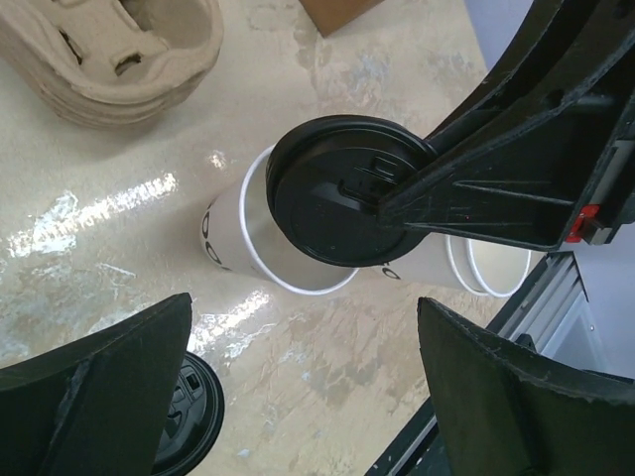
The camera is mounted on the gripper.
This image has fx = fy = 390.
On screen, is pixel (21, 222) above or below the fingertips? above
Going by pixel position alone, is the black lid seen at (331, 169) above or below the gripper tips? above
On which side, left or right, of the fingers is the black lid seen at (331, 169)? right
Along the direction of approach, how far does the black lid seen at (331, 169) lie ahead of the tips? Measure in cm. 5.6 centimeters
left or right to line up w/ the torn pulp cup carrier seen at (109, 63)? left
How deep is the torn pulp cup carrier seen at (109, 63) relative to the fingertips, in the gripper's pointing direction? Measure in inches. 5.8 inches
